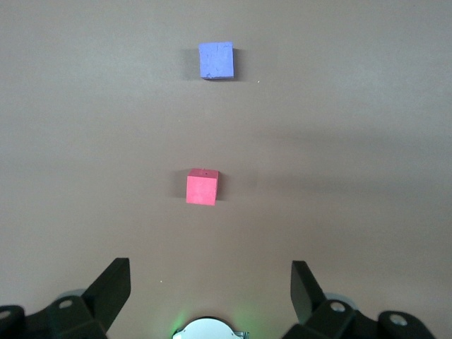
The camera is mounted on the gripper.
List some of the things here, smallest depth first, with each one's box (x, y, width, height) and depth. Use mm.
- blue cube: [199, 42, 35, 37], 496 mm
- pink cube: [186, 169, 33, 37], 559 mm

